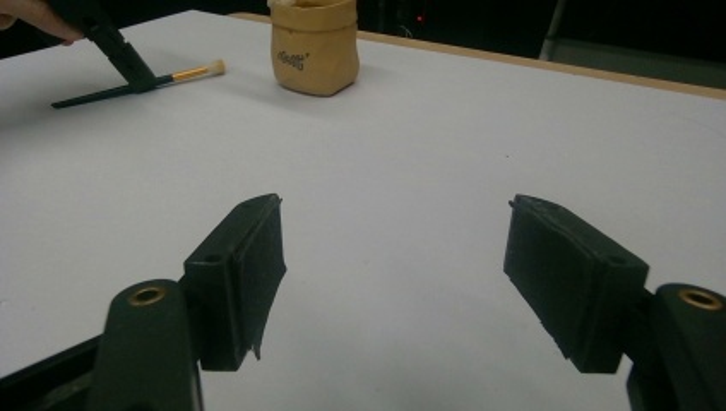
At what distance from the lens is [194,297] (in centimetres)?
6.8

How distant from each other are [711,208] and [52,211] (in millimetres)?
398

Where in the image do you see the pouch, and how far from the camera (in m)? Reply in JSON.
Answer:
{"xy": [312, 45], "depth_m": 0.318}

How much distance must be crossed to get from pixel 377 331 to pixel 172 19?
626mm

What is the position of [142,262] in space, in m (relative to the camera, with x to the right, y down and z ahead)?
(-0.116, 0.031, 0.196)

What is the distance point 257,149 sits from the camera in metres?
0.281

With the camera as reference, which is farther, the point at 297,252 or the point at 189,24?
the point at 189,24

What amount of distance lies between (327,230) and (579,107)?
256 millimetres

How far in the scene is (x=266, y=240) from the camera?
0.086 m

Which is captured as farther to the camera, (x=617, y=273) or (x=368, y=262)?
(x=368, y=262)

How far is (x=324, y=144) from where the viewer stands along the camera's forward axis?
0.934 ft

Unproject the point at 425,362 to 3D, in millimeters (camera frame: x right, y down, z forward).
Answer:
(26, 64, 151)

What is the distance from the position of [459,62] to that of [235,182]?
11.51 inches

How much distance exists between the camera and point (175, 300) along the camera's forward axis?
0.063m

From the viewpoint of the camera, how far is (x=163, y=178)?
0.836 feet

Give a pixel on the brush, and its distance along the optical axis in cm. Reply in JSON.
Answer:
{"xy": [184, 77], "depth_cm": 38.5}

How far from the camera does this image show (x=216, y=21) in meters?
0.568

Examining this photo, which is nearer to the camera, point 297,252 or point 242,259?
point 242,259

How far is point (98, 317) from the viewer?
0.560ft
